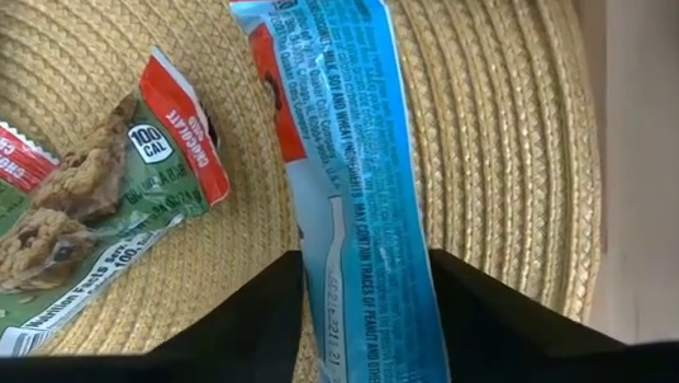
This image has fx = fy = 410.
Depth estimate for point (170,225), please. Measure in metres. Roughly is fine. Just the number. 0.10
Give the depth of point (544,329) relative to the camera. Measure in metres. Roughly is fine. Just the number. 0.06
Depth estimate for point (514,183), please. Measure in metres. Roughly is fine. Just the number. 0.11
